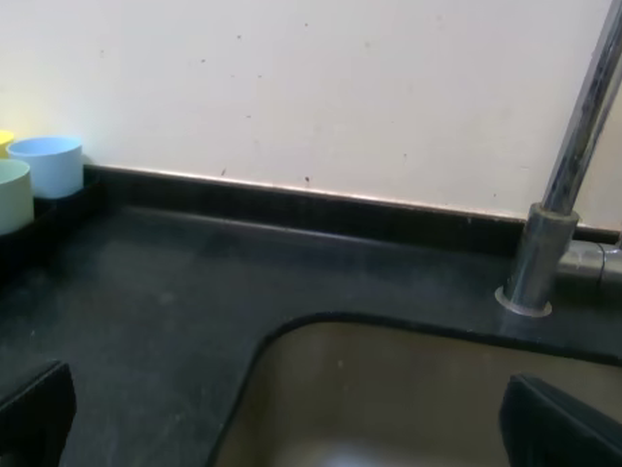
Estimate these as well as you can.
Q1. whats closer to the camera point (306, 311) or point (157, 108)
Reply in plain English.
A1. In this photo, of point (306, 311) and point (157, 108), the one closer to the camera is point (306, 311).

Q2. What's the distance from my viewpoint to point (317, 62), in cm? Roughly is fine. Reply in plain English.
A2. The distance between the lens and point (317, 62) is 44 centimetres.

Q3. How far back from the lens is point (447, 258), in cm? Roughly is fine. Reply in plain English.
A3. Along the camera's viewing axis, point (447, 258) is 47 centimetres out.

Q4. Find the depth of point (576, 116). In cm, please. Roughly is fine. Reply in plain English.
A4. Point (576, 116) sits 34 centimetres from the camera.

